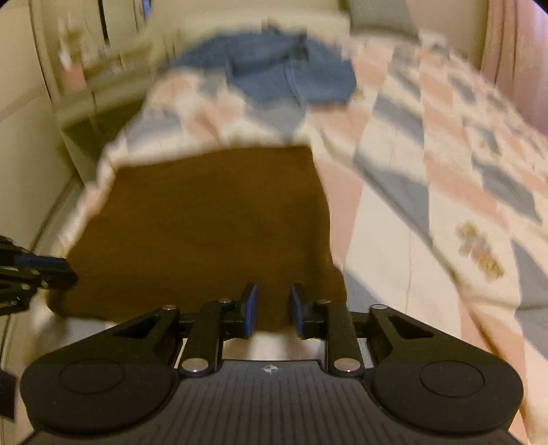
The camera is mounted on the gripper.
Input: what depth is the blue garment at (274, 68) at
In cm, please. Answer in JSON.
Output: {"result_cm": 54}
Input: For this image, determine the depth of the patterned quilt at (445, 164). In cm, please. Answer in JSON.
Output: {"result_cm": 30}
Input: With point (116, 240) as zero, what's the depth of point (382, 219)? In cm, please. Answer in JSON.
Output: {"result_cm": 5}
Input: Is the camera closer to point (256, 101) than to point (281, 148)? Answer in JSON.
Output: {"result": false}
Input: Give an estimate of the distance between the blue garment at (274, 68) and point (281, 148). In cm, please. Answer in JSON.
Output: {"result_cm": 40}
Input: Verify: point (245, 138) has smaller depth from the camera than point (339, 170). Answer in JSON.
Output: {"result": false}
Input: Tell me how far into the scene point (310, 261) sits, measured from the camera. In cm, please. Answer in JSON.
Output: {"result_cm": 18}
